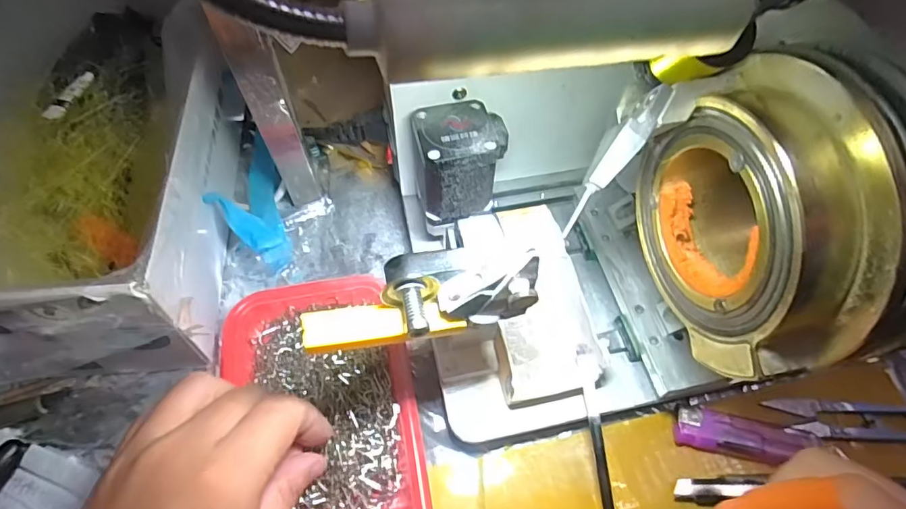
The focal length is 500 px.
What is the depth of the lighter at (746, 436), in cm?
28.9
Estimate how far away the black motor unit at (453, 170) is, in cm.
29.7
